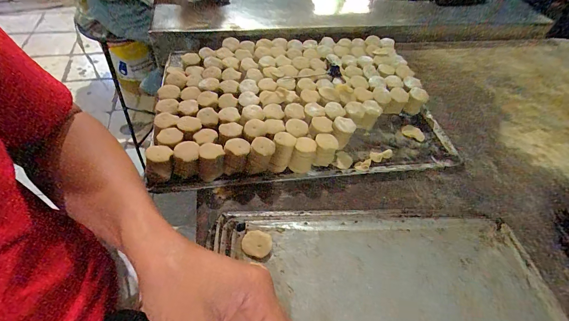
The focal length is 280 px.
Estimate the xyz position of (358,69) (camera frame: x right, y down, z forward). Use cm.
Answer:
(13.2, -16.2, 50.6)

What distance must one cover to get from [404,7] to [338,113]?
1.635 feet

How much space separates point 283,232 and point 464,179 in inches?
11.20

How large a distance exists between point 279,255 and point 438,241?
0.187m

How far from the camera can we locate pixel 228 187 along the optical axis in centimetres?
37.0

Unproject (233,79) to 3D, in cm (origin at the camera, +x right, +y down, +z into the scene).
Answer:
(-8.3, -13.3, 46.1)

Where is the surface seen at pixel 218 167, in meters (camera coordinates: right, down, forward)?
(-0.084, 0.009, 0.361)

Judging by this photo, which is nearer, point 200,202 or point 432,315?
point 432,315

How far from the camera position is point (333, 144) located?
38.7 cm

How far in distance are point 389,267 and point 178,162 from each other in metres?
0.277

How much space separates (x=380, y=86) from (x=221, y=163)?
0.303 metres

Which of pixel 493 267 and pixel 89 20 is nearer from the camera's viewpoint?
pixel 493 267

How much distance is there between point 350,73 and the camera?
0.503m

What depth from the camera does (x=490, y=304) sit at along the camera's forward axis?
0.289m

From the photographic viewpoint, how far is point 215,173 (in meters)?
0.363

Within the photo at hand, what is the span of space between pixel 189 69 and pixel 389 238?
16.26 inches

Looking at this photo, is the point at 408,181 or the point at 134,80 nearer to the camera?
the point at 408,181

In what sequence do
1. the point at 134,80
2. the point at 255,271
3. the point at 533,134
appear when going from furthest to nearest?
the point at 134,80, the point at 533,134, the point at 255,271

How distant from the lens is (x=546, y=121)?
0.525 metres

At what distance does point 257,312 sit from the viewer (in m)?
0.192

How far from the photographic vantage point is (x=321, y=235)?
325 mm

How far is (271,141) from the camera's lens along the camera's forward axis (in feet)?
1.230

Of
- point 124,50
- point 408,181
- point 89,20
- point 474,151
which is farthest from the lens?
point 124,50
